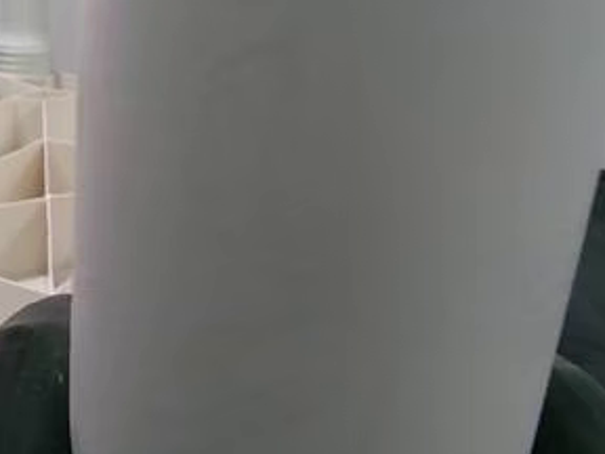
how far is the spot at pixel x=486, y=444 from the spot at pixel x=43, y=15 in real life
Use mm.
It comes to 611 mm.
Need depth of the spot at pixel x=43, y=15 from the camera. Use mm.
Looks like 609 mm.
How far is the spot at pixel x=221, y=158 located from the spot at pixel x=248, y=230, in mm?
Just about 5 mm.
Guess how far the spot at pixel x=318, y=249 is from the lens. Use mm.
53 mm.
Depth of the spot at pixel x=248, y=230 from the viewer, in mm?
It's about 53 mm away.
